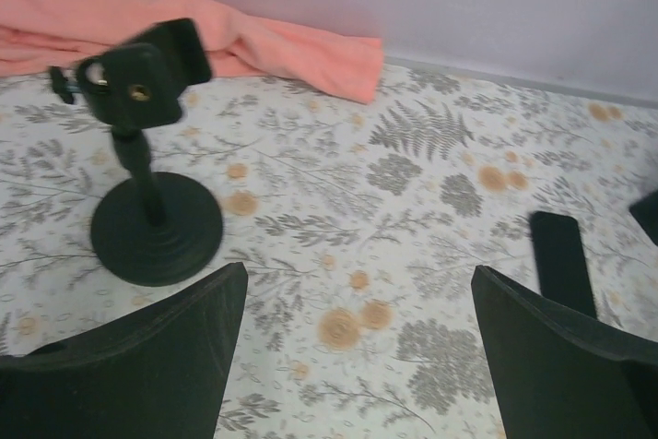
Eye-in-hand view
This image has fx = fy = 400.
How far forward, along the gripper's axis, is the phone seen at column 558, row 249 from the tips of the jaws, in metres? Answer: approximately 0.21 metres
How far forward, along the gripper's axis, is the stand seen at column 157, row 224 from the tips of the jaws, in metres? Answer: approximately 0.14 metres
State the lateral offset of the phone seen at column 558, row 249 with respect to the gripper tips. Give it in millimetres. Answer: right: 244 millimetres
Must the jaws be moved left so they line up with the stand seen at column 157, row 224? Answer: yes
